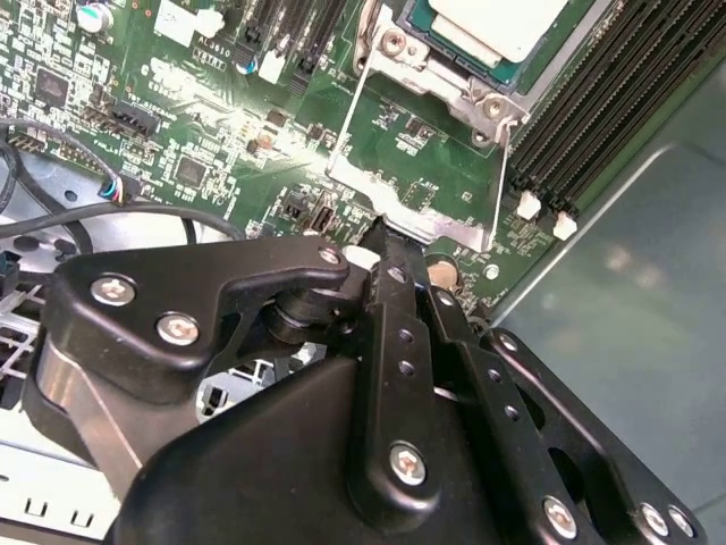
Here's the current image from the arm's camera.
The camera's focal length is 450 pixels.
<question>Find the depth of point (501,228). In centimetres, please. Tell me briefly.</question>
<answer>Its depth is about 21 cm.</answer>
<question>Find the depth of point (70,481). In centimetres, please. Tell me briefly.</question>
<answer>Its depth is about 18 cm.</answer>
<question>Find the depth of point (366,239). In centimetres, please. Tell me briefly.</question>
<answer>Its depth is about 16 cm.</answer>
